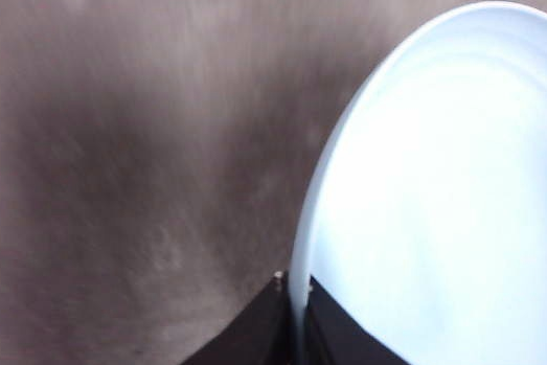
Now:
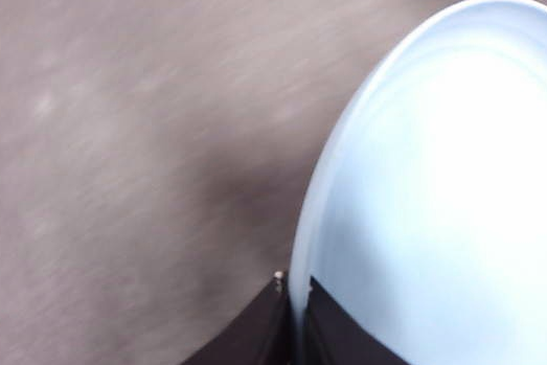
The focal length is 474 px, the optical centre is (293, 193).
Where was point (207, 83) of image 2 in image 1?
[264, 34]
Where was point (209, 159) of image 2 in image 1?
[259, 121]
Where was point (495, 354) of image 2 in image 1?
out of view
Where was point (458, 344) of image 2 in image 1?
out of view
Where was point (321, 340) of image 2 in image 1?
on the gripper
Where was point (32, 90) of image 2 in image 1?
out of view
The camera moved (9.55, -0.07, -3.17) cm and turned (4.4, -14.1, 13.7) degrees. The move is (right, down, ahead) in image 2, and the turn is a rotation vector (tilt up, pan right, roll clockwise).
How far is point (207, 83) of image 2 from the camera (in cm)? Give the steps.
Match in image 1: (264, 34)
Lens distortion: small
Corrected for the turn = (264, 34) rotated by (-4.4, 14.1, -13.7) degrees = (348, 70)
Disparity in x = 348 − 207 = 141 px
Pixels from centre = 348 − 293 = 55 px
Depth = (focal length × move right − pixels from centre × move ahead) ÷ disparity = (474 × 9.55 − 55 × (-3.17)) ÷ 141 = (4526.7 − (-174.35)) ÷ 141 = 4701.05 ÷ 141 = 33.3 cm
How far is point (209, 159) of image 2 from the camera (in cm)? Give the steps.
Match in image 1: (259, 121)
Lens distortion: small
Corrected for the turn = (259, 121) rotated by (-4.4, 14.1, -13.7) degrees = (363, 153)
Disparity in x = 363 − 209 = 154 px
Pixels from centre = 363 − 293 = 70 px
Depth = (focal length × move right − pixels from centre × move ahead) ÷ disparity = (474 × 9.55 − 70 × (-3.17)) ÷ 154 = (4526.7 − (-221.9)) ÷ 154 = 4748.6 ÷ 154 = 30.8 cm
